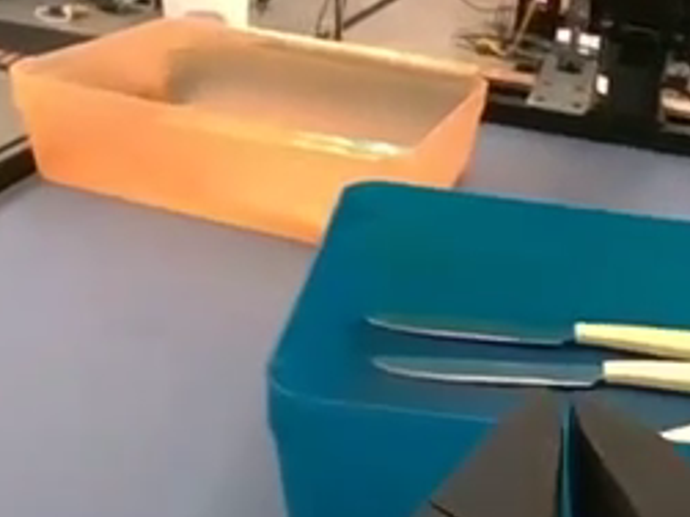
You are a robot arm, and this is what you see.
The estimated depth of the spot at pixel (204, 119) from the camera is 52.1 centimetres.
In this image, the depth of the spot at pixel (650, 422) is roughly 37.7 centimetres.
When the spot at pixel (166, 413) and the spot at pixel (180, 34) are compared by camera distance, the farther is the spot at pixel (180, 34).
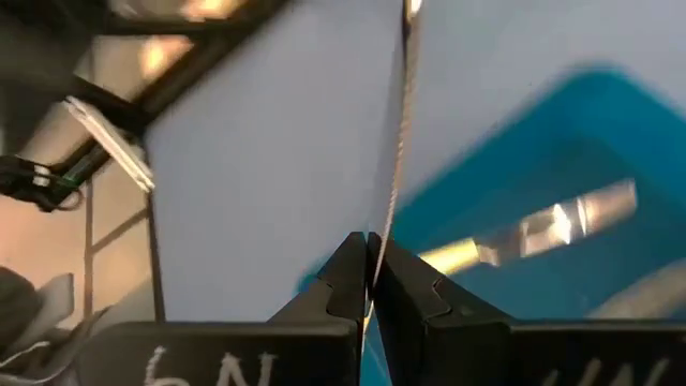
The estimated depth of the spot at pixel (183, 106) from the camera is 52.9 centimetres.
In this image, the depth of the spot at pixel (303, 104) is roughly 40.7 centimetres.
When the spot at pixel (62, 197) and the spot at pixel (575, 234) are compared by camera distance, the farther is the spot at pixel (62, 197).
